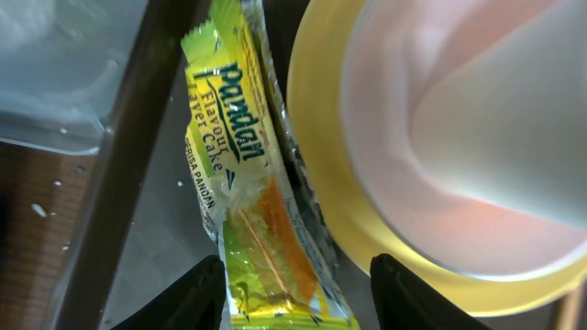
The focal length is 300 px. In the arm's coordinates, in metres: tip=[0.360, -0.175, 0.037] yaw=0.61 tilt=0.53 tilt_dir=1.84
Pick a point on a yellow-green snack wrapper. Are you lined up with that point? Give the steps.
Yellow-green snack wrapper: at (284, 296)
Spot straight below the gripper: (283, 255)
Gap right in the image ~ 0.002 m
Gap up in the image ~ -0.017 m
Image right, in the arm's axes = (cos(yaw), sin(yaw)) = (cos(0.61), sin(0.61)) = (0.820, 0.573)
Image up, in the arm's axes = (-sin(yaw), cos(yaw)) = (-0.573, 0.820)
Move = gap right * image right + gap up * image up = 0.002 * (0.820, 0.573) + (-0.017) * (-0.573, 0.820) = (0.011, -0.013) m
Target = tip + move = (0.360, -0.175) + (0.011, -0.013) = (0.371, -0.188) m
Distance to move = sqrt(0.011**2 + (-0.013)**2) = 0.017 m
Lined up (within 0.02 m)? 0.017 < 0.02, so yes
